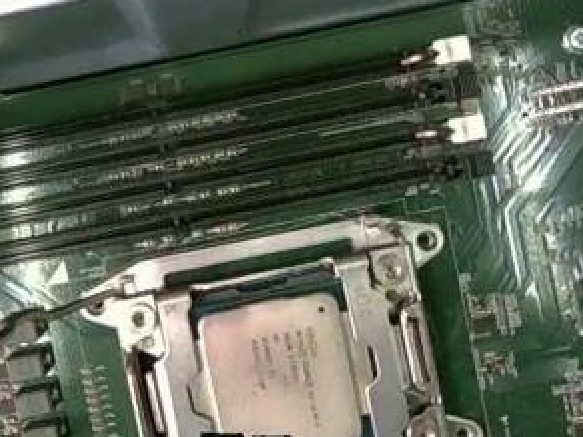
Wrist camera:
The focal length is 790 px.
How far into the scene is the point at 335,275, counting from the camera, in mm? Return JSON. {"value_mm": 221}
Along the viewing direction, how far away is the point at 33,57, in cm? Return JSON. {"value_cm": 18.2}
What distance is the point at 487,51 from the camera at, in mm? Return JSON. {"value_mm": 225}
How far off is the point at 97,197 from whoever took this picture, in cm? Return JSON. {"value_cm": 21.8}
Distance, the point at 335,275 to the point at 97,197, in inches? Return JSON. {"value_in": 2.7}
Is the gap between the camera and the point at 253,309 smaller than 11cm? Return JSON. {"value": false}
